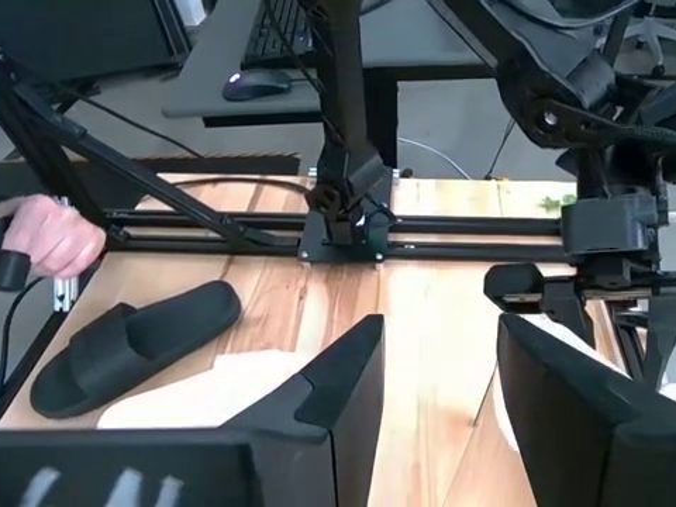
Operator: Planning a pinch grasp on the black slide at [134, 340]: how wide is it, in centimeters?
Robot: 9.4cm
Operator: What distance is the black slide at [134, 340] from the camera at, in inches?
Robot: 20.8in
